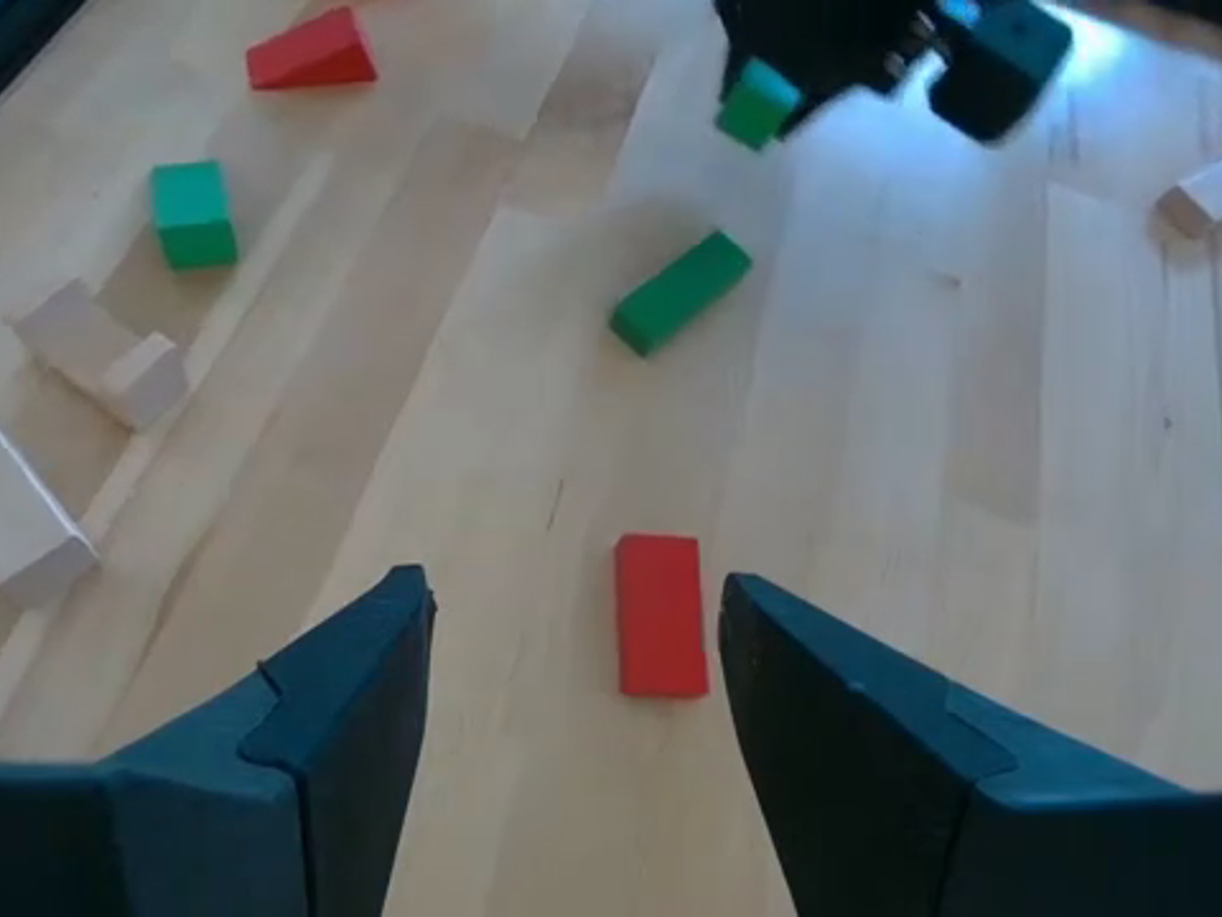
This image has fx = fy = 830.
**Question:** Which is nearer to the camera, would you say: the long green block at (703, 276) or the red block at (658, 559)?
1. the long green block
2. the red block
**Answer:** 2

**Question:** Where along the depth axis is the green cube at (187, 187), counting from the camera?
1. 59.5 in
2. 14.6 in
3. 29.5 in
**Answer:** 2

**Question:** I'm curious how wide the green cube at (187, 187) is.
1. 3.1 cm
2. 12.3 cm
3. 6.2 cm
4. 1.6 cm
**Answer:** 1

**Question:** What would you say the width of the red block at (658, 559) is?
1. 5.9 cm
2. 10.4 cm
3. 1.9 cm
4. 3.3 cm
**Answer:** 4

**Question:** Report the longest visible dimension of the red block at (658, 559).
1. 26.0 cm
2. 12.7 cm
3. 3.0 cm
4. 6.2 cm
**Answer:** 4

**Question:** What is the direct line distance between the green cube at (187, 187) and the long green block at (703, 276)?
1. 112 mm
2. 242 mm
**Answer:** 2

